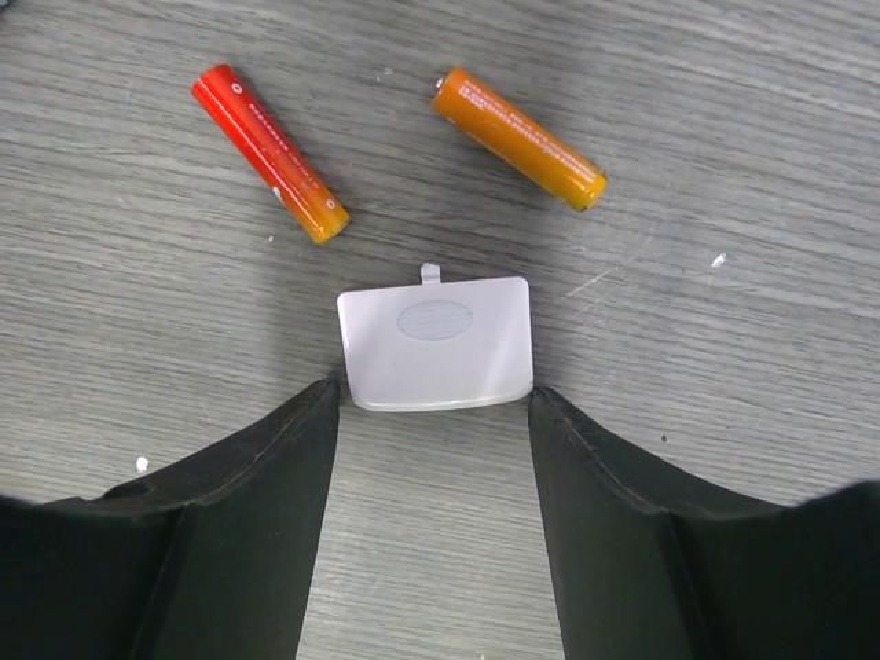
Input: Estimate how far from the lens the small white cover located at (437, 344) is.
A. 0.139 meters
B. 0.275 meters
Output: A. 0.139 meters
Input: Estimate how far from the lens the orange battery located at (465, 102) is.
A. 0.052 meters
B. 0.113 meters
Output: B. 0.113 meters
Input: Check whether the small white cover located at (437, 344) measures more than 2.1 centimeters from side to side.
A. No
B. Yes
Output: B. Yes
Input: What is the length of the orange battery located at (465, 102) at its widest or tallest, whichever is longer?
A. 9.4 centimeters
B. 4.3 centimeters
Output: B. 4.3 centimeters
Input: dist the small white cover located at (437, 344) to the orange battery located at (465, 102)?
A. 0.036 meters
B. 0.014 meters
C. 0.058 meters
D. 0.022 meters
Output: C. 0.058 meters
